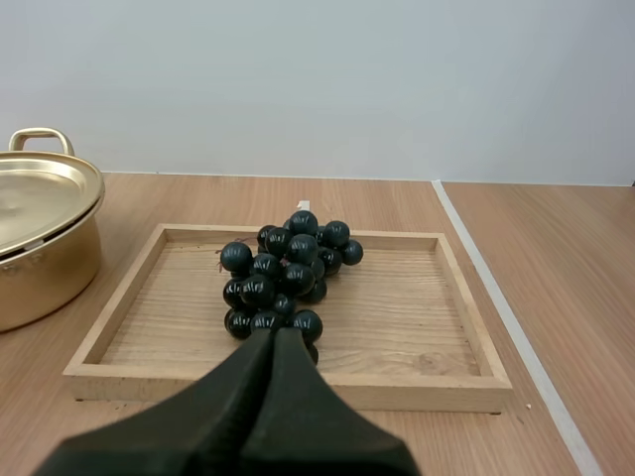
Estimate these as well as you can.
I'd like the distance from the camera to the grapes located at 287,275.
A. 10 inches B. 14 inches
A.
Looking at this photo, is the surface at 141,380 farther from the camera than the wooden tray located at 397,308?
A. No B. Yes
A.
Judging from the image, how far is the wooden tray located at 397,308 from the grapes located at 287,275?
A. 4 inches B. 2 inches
A.
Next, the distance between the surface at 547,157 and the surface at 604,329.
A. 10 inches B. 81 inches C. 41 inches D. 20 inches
A.
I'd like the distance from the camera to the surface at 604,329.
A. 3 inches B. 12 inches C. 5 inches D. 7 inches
B.
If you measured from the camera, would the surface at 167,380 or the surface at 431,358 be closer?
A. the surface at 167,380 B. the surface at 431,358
A.
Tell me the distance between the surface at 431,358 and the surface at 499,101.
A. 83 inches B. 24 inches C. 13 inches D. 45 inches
C.
